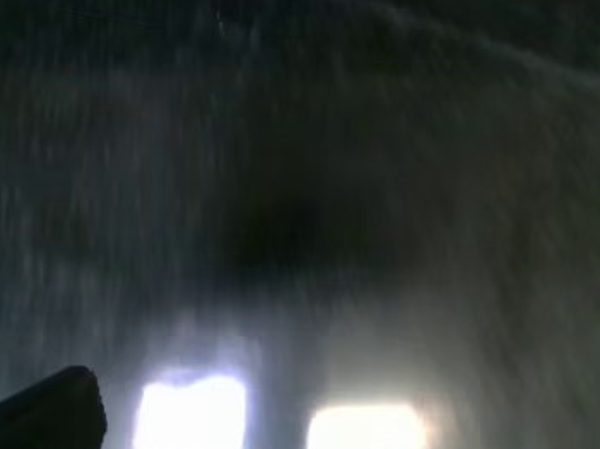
<question>Estimate how far the spot at [334, 241] lies from the spot at [180, 231] in the physical scene.</question>
<answer>approximately 2.3 in</answer>
<question>Can you tell how far the spot at [180, 190] is from the camera?</question>
<answer>approximately 8.5 in</answer>
<question>How far away from the viewer does the spot at [527, 325] sit?</question>
<answer>approximately 8.6 in</answer>
<question>How far does the camera sit from the spot at [173, 338]?</question>
<answer>approximately 8.5 in</answer>
<question>Work out how far the spot at [334, 241] is from the camera's viewpoint.</question>
<answer>approximately 8.5 in</answer>
<question>Estimate how far from the lens the spot at [180, 231] is.</question>
<answer>approximately 8.5 in</answer>
<question>Depth to the spot at [421, 5], please.</question>
<answer>approximately 8.6 in</answer>
